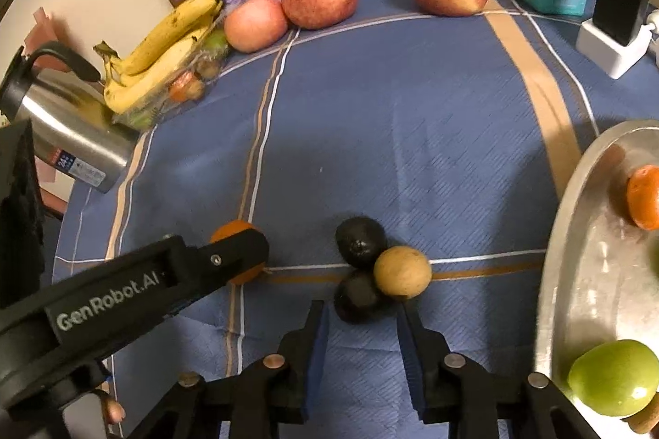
**how wide would u say the tan fruit at pixel column 402, row 272 is
[A] 3.7 centimetres
[B] 5.3 centimetres
[C] 2.6 centimetres
[D] 7.5 centimetres**
[C]

**I need the actual distance from the tray at pixel column 563, row 214 to the tan fruit at pixel column 402, row 272, not the on-screen one.
[A] 13.0 centimetres
[B] 7.7 centimetres**
[B]

